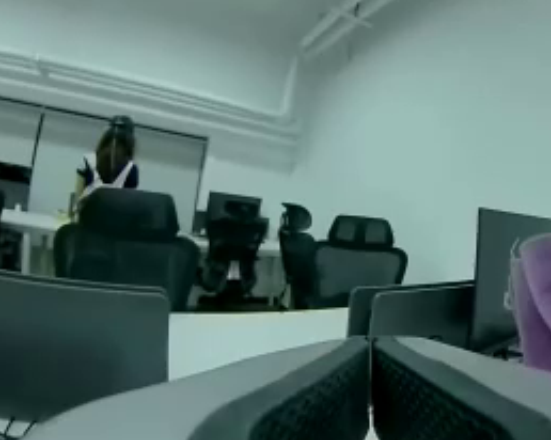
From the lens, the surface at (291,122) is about 12 feet away.
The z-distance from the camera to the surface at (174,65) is 10 feet.
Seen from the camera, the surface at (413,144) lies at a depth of 6 feet.
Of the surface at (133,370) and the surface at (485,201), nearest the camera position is the surface at (133,370).
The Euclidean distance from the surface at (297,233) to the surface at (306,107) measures 7 feet.
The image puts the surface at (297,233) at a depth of 7 feet.
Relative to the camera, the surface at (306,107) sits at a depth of 12 feet.
